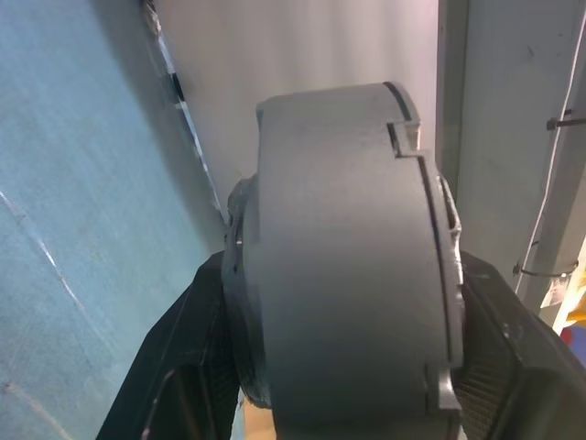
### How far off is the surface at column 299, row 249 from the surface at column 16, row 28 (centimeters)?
around 25.3 cm

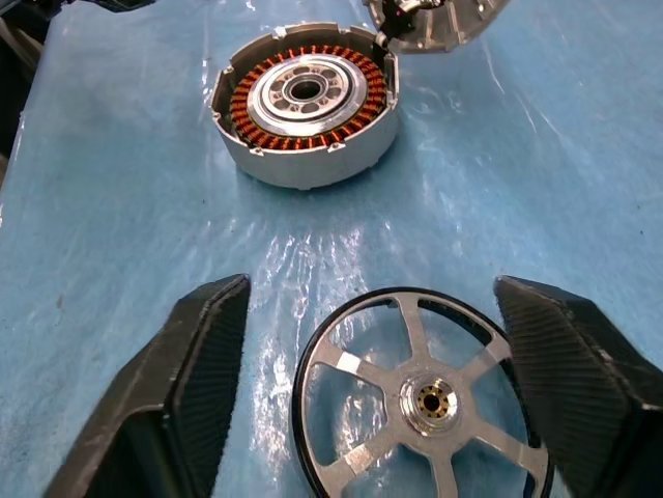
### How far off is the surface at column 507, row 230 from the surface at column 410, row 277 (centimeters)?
around 4.8 cm

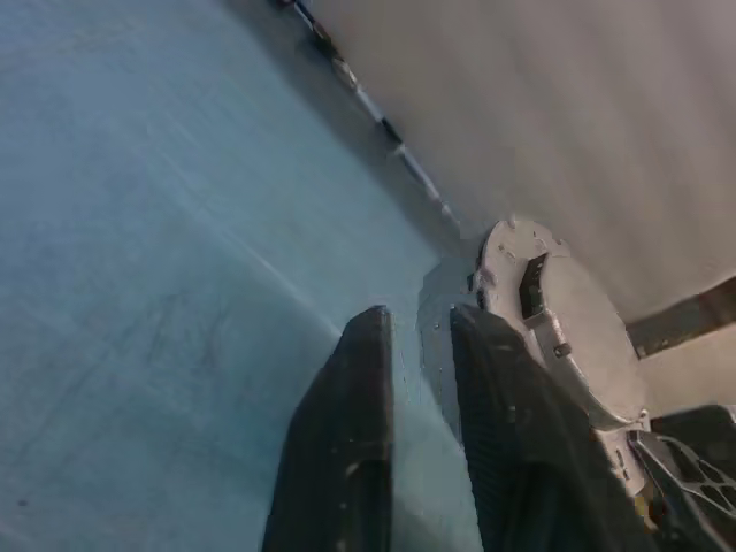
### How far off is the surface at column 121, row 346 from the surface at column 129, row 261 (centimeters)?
around 3.5 cm

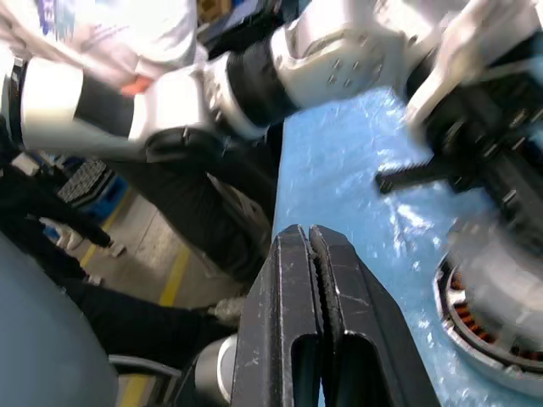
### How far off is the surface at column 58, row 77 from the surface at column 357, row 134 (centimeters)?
around 31.6 cm

